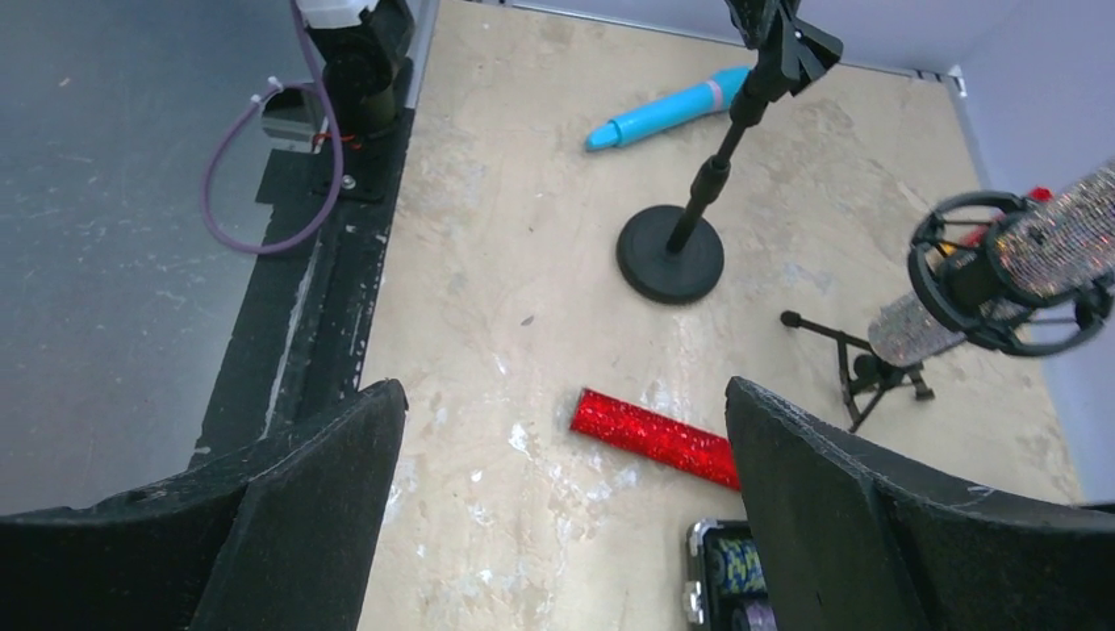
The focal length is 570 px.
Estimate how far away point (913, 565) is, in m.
0.072
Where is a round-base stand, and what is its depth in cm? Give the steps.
Position in the image: (671, 276)
Edge pixels: (621, 230), (717, 280)
Apparent span = √((717 - 621)² + (280 - 230)²) = 108 px
Physical span ≈ 10.8 cm
Depth = focal length × physical span / apparent span = 570 × 10.8 / 108 = 57.0 cm
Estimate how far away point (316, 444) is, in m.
0.100
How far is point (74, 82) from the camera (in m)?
0.563
